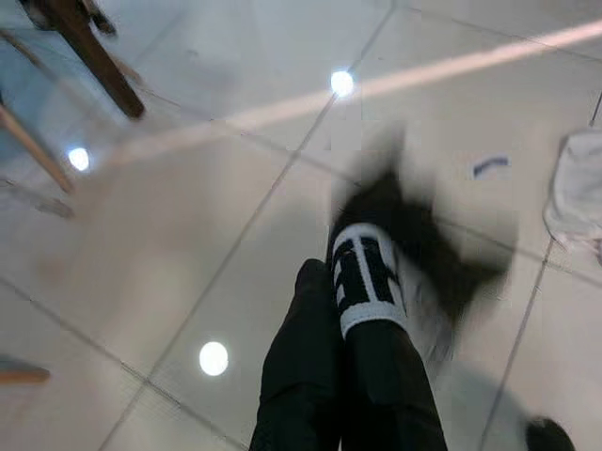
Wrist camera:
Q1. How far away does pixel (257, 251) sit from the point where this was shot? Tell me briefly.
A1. From the lens, pixel (257, 251) is about 810 millimetres away.

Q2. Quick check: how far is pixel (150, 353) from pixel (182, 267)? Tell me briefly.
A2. Between pixel (150, 353) and pixel (182, 267), the distance is 183 millimetres.

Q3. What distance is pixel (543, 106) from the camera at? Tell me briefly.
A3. The picture puts pixel (543, 106) at a depth of 888 millimetres.

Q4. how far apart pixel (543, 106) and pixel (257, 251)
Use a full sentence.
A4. Measured point to point, pixel (543, 106) and pixel (257, 251) are 743 millimetres apart.

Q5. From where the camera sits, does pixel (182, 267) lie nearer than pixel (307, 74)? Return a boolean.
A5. True

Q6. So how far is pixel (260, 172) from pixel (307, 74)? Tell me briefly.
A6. The estimated distance from pixel (307, 74) to pixel (260, 172) is 305 millimetres.

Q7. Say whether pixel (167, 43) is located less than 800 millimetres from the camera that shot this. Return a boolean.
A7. False

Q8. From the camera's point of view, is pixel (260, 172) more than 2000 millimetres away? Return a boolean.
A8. False

